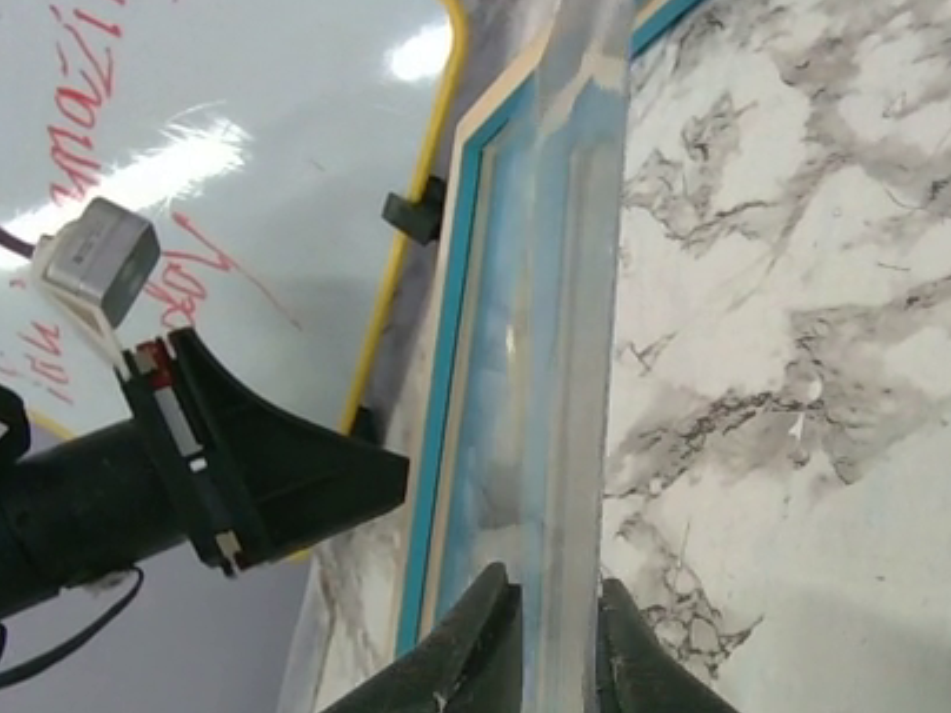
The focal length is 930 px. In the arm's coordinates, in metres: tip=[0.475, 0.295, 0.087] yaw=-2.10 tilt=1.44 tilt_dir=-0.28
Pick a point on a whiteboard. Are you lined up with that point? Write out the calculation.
Whiteboard: pixel (234, 74)
Spot straight below the gripper: (871, 646)
Offset right in the picture: about -0.241 m
Offset up in the picture: about 0.327 m
Picture right, in the arm's axes = (cos(yaw), sin(yaw)) = (cos(-2.10), sin(-2.10)) = (-0.505, -0.863)
Picture up, in the arm's axes = (-sin(yaw), cos(yaw)) = (0.863, -0.505)
Move = offset right * picture right + offset up * picture up = -0.241 * (-0.505, -0.863) + 0.327 * (0.863, -0.505) = (0.404, 0.043) m
Goal = tip + move = (0.475, 0.295) + (0.404, 0.043) = (0.879, 0.338) m
Length of the move = sqrt(0.404^2 + 0.043^2) = 0.406 m
Lined up (within 0.02 m)? 0.406 >= 0.02, so no
